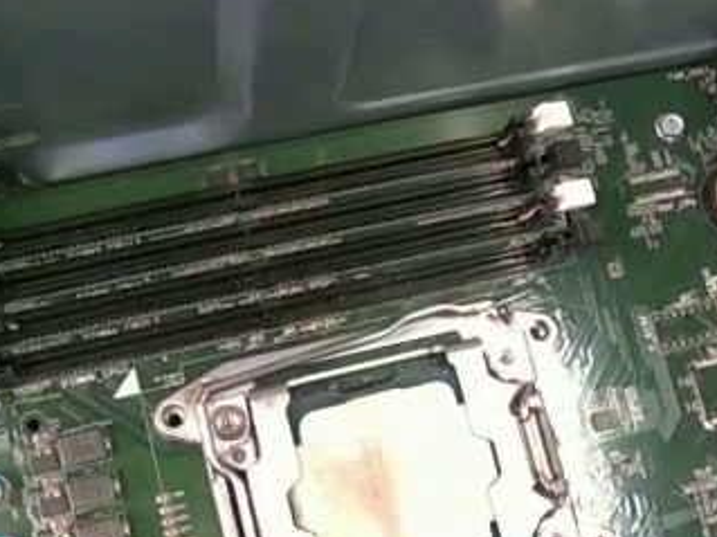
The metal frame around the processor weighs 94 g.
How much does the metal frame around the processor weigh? The metal frame around the processor weighs 94 g.
how far away is the closed cpu cover seen at (392, 499) from the camera in this shot
Give it in cm. 20.5
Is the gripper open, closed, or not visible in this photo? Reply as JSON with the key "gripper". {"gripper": "not visible"}
What's the spatial distance between the closed cpu cover seen at (392, 499) and point (282, 34)? Give it in cm. 10.6
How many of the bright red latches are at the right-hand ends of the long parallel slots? None of those latches are bright red; two are white and the others are dark.
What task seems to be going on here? It looks like a computer's motherboard is being inspected or worked on around its processor socket.
Distance from point (304, 142) to point (475, 302)? Give it in cm. 5.9
